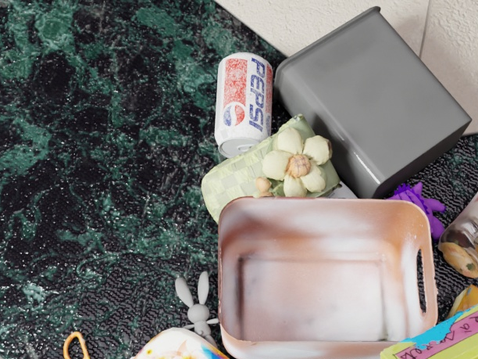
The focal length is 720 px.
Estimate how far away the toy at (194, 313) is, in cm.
94.5
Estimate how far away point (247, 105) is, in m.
0.98
